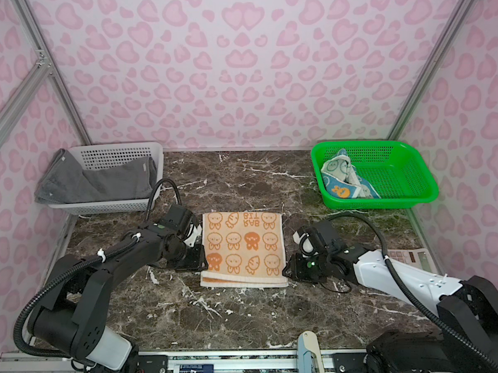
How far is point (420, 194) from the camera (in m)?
1.04
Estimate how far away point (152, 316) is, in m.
0.84
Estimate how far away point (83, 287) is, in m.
0.49
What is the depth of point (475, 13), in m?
0.83
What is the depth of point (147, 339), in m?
0.80
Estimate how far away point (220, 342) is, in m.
0.79
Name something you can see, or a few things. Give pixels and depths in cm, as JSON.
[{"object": "grey towel", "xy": [62, 181], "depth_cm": 97.7}, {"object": "beige clamp handle", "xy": [308, 344], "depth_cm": 75.6}, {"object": "green plastic basket", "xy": [402, 178], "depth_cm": 112.3}, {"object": "teal patterned towel", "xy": [341, 180], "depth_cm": 106.2}]
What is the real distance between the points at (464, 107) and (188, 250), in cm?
87.3
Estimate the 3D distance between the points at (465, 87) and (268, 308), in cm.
83.1
